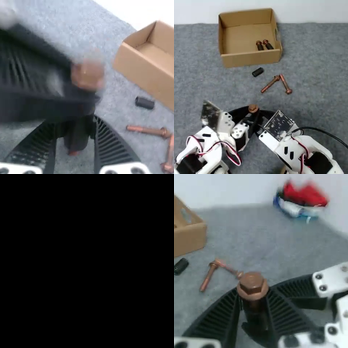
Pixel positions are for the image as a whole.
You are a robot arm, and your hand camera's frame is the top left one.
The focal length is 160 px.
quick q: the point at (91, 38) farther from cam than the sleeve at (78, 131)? Yes.
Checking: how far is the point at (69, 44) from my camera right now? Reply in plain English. Seen from the camera, the point at (69, 44) lies at a depth of 15.9 inches.
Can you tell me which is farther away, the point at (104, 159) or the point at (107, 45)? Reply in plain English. Between the point at (107, 45) and the point at (104, 159), the one that lies farther from the camera is the point at (107, 45).
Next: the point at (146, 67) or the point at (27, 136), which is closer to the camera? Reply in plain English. Comparing the point at (146, 67) with the point at (27, 136), the nearer to the camera is the point at (27, 136).
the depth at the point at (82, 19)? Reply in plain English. The camera is separated from the point at (82, 19) by 19.5 inches.
